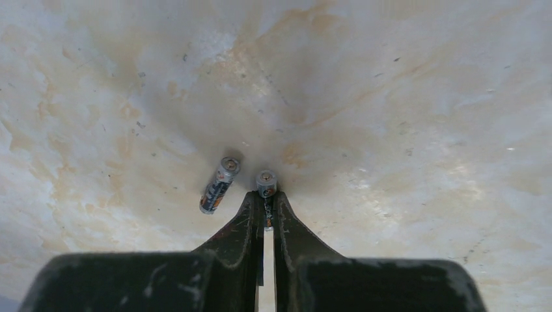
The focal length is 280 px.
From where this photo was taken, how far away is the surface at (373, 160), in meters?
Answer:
0.124
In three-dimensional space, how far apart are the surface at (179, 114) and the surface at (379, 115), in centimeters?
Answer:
8.4
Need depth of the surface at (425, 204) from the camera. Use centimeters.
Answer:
13.7
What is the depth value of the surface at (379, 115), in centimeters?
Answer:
10.8
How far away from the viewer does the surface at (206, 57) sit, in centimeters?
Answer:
10.4
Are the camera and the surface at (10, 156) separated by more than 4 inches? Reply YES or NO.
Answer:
YES
